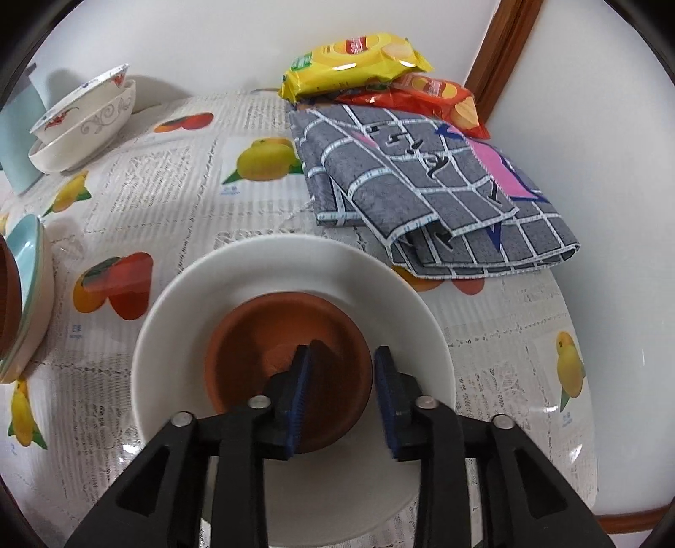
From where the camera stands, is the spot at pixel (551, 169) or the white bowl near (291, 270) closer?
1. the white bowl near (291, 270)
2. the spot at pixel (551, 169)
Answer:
1
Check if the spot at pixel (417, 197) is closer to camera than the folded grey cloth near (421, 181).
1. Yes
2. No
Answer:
1
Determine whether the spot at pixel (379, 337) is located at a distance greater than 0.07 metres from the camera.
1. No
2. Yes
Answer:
2
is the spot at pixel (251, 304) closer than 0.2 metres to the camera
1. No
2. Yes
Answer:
2
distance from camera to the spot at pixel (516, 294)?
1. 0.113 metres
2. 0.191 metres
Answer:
2
